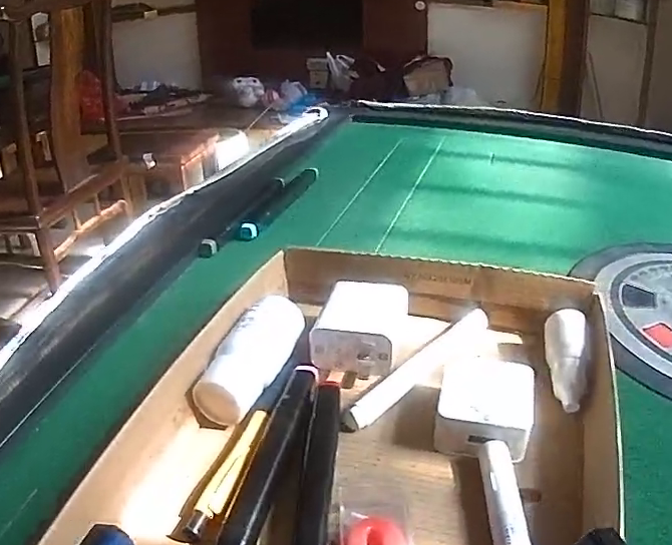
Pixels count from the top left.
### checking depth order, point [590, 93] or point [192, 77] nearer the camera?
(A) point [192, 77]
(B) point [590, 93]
B

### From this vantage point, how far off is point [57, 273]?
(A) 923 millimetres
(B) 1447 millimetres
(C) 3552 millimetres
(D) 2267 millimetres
B

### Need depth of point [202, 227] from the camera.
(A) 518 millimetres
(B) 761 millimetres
A

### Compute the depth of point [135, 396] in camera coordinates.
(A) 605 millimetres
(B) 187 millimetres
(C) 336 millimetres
C

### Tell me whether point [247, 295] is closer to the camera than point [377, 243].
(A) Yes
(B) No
A

